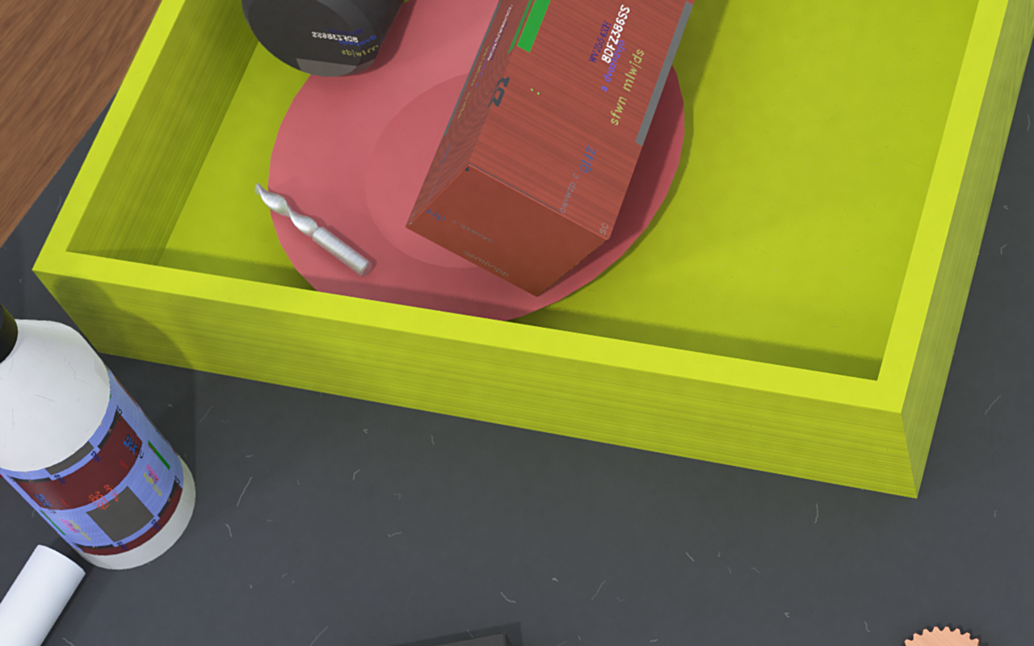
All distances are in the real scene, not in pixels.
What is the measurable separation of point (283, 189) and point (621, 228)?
17.1 cm

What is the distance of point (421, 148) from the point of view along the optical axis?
103.0cm

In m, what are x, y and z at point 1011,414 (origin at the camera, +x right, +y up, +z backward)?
(0.208, -0.039, -0.888)

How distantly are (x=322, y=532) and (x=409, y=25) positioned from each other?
270 millimetres

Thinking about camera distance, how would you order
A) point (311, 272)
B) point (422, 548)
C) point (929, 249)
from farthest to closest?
point (311, 272) → point (422, 548) → point (929, 249)

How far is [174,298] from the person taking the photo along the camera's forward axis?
3.078ft

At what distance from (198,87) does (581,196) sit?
256mm

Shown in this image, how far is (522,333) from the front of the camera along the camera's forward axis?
878 mm

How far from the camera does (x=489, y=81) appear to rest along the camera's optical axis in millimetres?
911

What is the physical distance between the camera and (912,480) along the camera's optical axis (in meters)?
0.866

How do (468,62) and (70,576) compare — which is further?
(468,62)

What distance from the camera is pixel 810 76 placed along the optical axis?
39.39 inches

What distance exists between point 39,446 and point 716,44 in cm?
38.2

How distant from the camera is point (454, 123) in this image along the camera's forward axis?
3.084ft

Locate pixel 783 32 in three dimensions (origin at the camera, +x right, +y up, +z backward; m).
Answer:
(0.128, 0.140, -1.018)

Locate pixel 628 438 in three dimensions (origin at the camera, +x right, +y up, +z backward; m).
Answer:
(0.049, -0.050, -0.916)

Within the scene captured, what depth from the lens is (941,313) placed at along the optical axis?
0.868 meters

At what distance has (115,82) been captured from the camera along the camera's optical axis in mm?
2059

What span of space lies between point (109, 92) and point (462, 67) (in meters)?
1.076

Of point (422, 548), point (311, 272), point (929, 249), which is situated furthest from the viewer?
point (311, 272)

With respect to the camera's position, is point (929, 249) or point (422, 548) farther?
point (422, 548)

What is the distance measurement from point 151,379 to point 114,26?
3.811ft

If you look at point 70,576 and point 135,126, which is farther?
point 135,126
